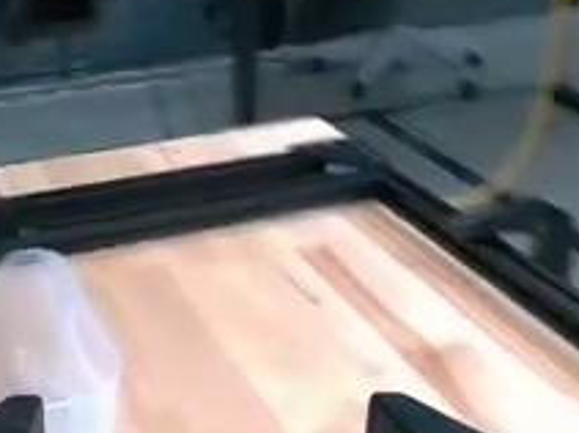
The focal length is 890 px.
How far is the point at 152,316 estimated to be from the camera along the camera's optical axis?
537 millimetres

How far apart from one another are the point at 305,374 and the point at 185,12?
322.1 centimetres

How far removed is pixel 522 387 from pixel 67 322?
9.51 inches

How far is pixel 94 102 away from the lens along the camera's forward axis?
3440 millimetres

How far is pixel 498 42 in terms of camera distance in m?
3.848

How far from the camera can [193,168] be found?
0.713 m

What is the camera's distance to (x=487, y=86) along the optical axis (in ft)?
12.133

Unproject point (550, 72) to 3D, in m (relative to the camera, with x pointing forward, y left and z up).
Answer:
(3.792, -1.006, 0.563)

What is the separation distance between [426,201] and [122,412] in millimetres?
297

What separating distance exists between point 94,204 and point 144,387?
8.45 inches

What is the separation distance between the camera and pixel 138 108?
3.385 meters

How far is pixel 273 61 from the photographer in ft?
11.976

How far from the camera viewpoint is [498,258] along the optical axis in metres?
0.591

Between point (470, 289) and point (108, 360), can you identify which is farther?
point (470, 289)

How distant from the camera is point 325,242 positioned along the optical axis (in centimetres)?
63.0

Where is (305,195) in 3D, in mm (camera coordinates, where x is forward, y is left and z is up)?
(679, -9, 15)

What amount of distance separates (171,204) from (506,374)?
269 millimetres

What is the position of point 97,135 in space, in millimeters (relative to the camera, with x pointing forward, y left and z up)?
(3123, 689, 289)

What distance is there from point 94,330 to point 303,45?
3.371 metres
